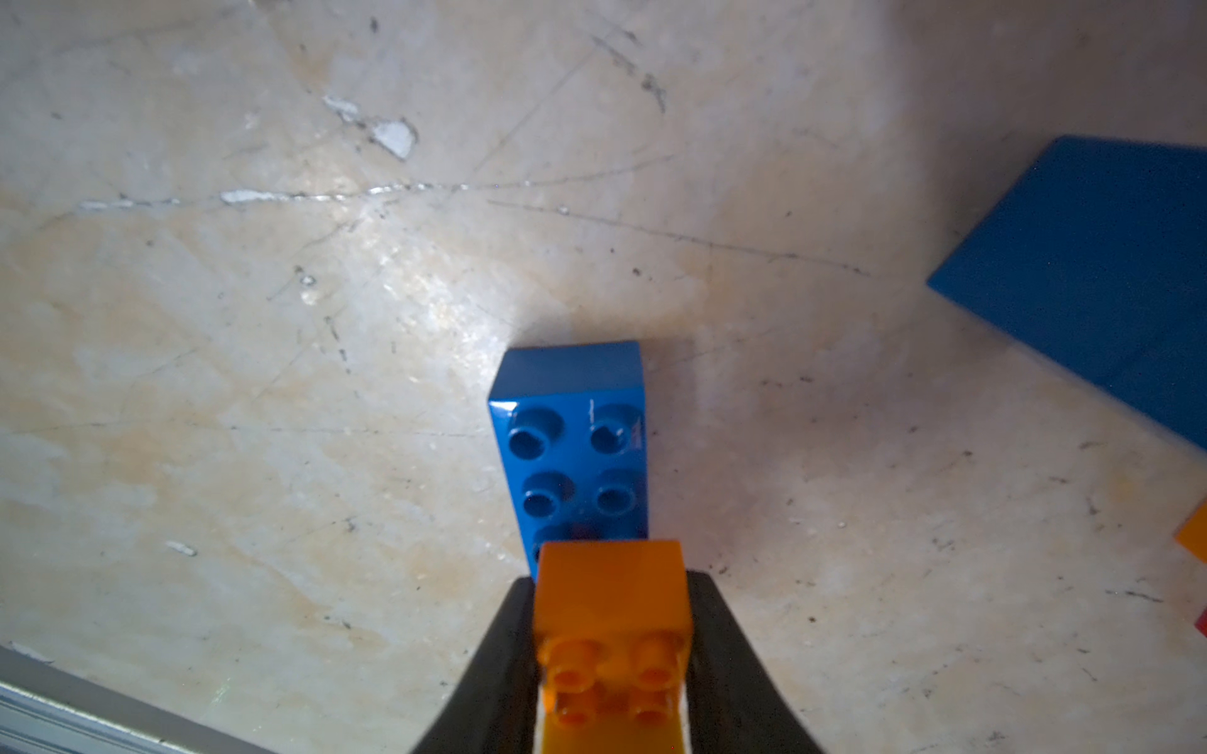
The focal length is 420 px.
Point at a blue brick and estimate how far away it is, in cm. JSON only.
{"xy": [567, 396], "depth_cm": 8.4}
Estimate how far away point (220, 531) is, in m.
0.129
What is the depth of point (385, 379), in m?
0.104
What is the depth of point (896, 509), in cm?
13.0
